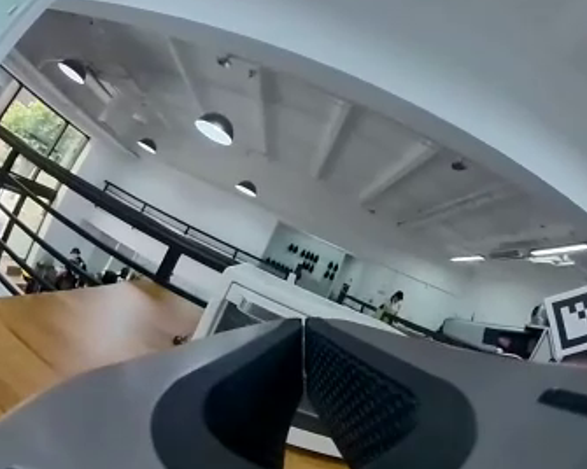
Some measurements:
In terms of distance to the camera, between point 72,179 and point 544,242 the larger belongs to point 544,242.
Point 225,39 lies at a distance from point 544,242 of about 6.37 meters.
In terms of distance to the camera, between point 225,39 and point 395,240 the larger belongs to point 395,240.
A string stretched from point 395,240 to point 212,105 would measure 5.46 meters.
